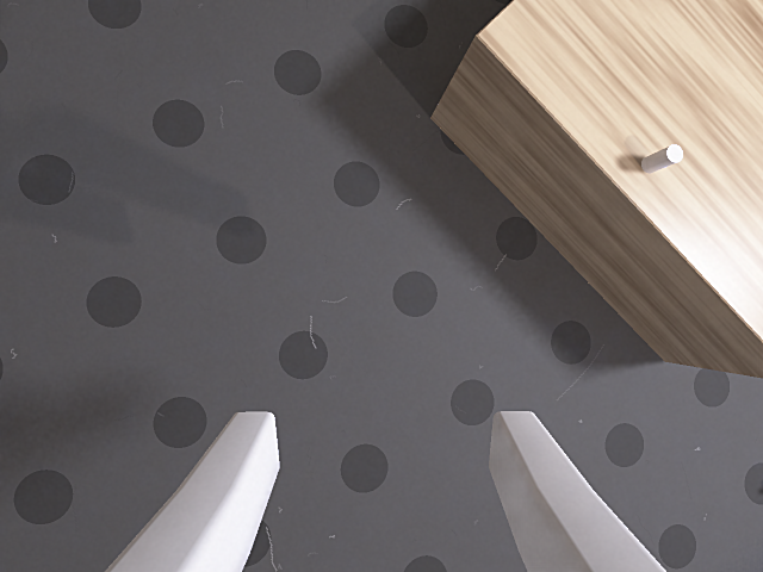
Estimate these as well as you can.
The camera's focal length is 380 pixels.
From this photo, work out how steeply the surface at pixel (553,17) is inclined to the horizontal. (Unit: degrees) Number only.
0
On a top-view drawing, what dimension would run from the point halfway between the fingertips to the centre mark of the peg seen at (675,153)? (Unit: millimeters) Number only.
123
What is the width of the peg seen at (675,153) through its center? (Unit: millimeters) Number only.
6
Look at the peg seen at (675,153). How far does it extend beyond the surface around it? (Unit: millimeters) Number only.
10
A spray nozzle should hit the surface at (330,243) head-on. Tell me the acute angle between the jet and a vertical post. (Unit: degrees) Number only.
0
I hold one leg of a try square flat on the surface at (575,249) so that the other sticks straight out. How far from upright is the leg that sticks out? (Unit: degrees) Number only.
90
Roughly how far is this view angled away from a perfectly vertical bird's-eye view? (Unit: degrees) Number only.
8
